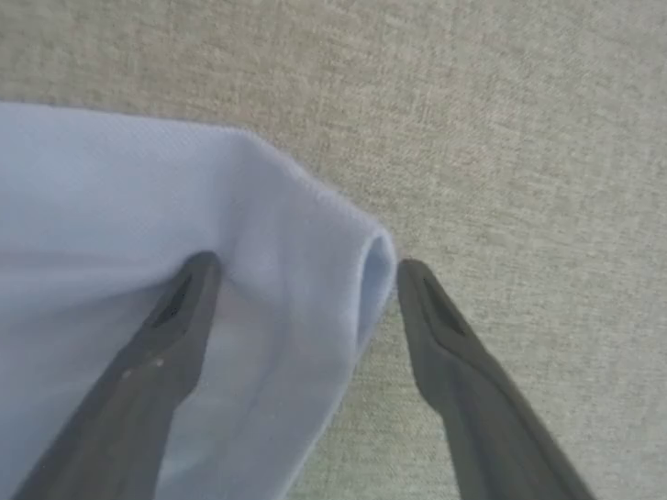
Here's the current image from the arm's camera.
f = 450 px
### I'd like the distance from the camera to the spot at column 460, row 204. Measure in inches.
4.3 in.

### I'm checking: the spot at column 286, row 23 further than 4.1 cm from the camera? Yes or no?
Yes.

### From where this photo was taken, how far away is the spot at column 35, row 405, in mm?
85 mm.

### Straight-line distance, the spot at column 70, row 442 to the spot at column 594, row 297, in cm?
13.4 cm.

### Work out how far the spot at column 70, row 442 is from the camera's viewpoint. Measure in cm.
5.9 cm.

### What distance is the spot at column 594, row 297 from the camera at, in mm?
135 mm.

